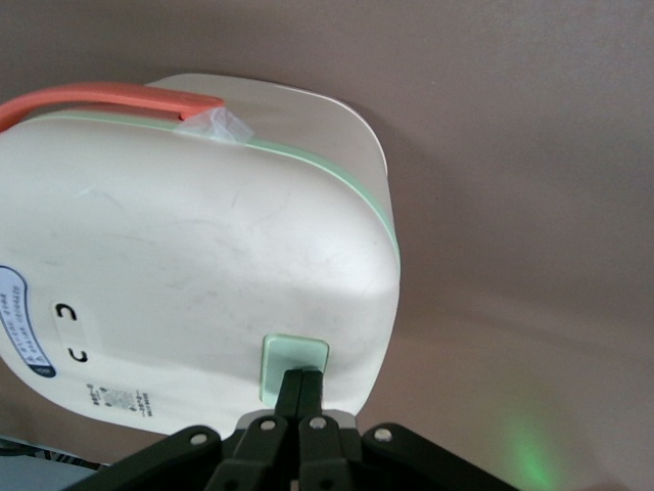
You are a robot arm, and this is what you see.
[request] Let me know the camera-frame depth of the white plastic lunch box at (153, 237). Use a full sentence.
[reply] Along the camera's viewing axis, the white plastic lunch box at (153, 237) is 0.135 metres out.
